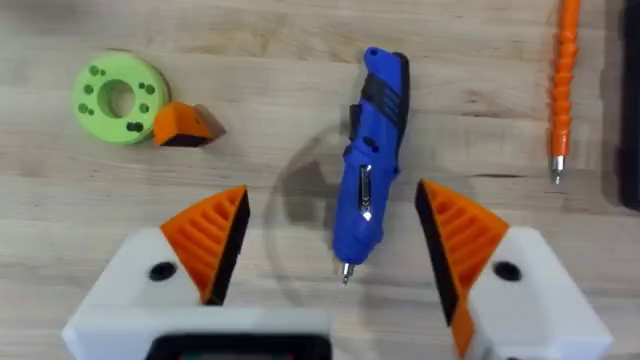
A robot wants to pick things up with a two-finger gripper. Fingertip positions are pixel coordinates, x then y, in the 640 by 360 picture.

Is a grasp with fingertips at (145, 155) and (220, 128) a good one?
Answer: Yes

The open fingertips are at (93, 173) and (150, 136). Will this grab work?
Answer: No

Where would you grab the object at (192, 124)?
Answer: [[153, 97], [195, 153]]

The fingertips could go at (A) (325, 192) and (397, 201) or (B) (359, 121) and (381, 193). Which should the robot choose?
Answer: A

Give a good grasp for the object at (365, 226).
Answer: [[330, 166], [407, 176]]

